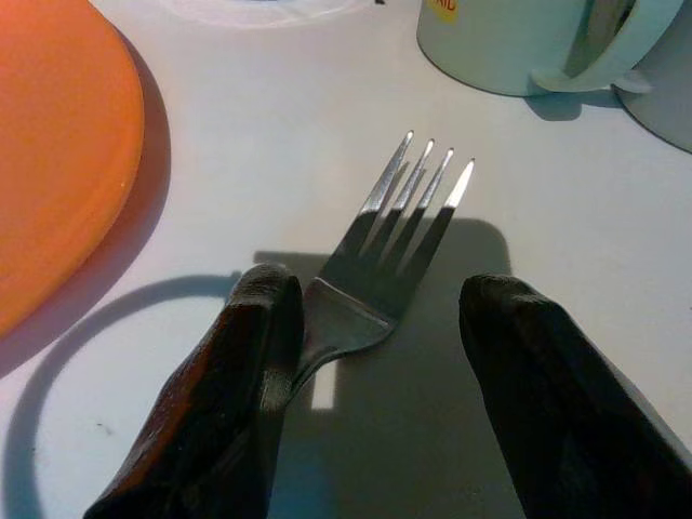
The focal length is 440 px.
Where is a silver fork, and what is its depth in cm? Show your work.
Location: (357, 300)
Edge pixels: (338, 247), (412, 296)
Span in the image = sqrt((412 - 338)^2 + (296 - 247)^2) = 89 px
Real span: about 2.5 cm
Depth = focal length * real span / span in the image = 440 * 2.5 / 89 = 12.4 cm
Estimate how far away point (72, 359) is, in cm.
10.6
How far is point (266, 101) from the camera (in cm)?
16.6
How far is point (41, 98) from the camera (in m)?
0.143
